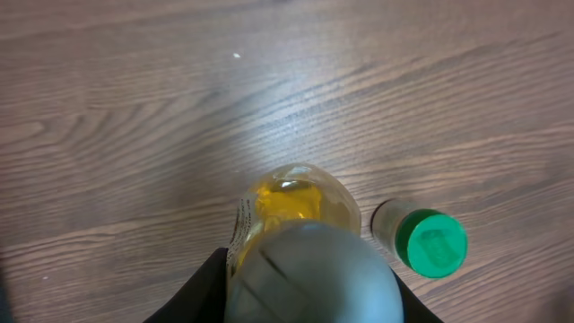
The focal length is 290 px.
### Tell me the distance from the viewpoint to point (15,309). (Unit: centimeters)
It's 31.3 centimeters away.

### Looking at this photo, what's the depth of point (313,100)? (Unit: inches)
Somewhere near 13.5 inches.

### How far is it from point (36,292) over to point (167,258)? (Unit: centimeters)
Straight line: 14.1 centimeters.

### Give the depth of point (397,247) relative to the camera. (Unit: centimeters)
It's 29.9 centimeters away.

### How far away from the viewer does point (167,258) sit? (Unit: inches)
I'd estimate 13.1 inches.

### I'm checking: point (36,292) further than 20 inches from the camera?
no

